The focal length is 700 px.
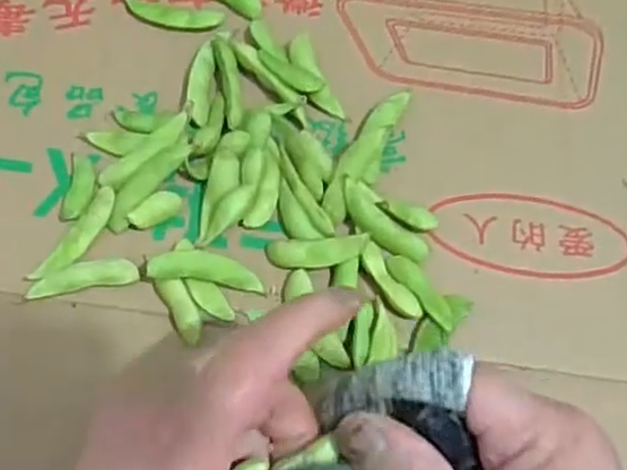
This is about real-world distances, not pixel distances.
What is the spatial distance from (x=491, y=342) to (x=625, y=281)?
0.244 ft

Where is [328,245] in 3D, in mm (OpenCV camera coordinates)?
(5, 5, 312)

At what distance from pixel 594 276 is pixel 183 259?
19.1cm

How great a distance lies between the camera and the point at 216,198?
1.047ft

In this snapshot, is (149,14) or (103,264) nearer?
(103,264)

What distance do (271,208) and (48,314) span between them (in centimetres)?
11.3

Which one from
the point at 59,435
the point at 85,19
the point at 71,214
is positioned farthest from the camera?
the point at 85,19

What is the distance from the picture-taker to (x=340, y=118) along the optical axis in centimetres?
35.7

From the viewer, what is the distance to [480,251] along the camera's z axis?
1.122 ft

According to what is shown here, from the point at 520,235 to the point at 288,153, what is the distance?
4.59 inches

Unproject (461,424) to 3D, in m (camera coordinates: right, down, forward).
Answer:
(0.046, 0.061, 0.229)

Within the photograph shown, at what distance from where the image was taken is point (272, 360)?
0.20m

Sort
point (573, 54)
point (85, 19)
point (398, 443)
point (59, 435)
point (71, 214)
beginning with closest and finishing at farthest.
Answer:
point (398, 443), point (59, 435), point (71, 214), point (85, 19), point (573, 54)

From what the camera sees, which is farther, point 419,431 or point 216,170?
point 216,170

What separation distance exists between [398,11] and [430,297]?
166 millimetres

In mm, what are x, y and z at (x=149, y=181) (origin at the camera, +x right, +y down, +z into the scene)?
(-75, -24, 314)

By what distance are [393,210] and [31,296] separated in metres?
0.17

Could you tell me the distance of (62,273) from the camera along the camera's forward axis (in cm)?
29.5

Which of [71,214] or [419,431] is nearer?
[419,431]

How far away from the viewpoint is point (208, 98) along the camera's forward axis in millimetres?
345

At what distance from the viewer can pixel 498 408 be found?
8.79 inches

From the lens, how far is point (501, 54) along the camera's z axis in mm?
395

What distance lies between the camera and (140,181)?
31.4 centimetres
